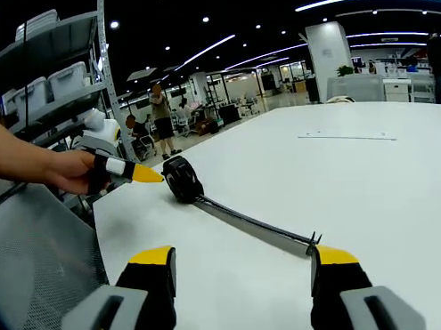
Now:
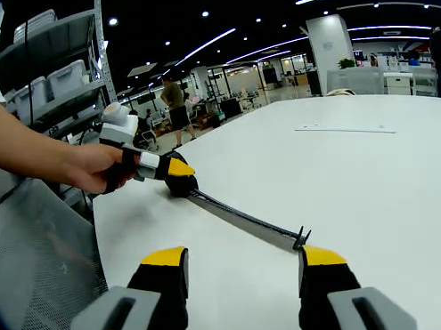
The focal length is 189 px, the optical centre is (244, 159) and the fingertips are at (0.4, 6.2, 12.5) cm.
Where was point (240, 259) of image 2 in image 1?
[251, 264]
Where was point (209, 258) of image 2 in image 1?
[216, 262]
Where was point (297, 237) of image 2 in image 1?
[310, 242]
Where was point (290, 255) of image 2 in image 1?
[303, 261]
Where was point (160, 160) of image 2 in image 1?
[164, 165]
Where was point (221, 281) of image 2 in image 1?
[231, 286]
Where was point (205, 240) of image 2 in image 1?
[212, 245]
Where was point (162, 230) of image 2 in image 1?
[166, 235]
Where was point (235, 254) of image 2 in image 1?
[246, 260]
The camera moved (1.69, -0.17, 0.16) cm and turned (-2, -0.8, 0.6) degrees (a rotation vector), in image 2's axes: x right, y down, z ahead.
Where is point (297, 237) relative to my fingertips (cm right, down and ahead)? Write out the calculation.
Same point in image 1: (310, 242)
Lens distortion: too large to triangulate
Estimated depth ≈ 17.8 cm
Right of the camera ≈ 5.5 cm
Down from the camera ≈ 8.0 cm
From the fingertips = (right, down, depth) - fingertips = (5.5, 8.0, 17.8) - (0.4, 6.2, 12.5) = (5.1, 1.8, 5.3) cm
Between the fingers? no
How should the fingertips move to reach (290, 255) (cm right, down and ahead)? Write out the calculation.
Same point in image 1: (303, 261)
Lens distortion: too large to triangulate
Estimated depth ≈ 17.7 cm
Right of the camera ≈ 4.9 cm
Down from the camera ≈ 10.1 cm
From the fingertips = (right, down, depth) - fingertips = (4.9, 10.1, 17.7) - (0.4, 6.2, 12.5) = (4.5, 3.9, 5.2) cm
Between the fingers? no
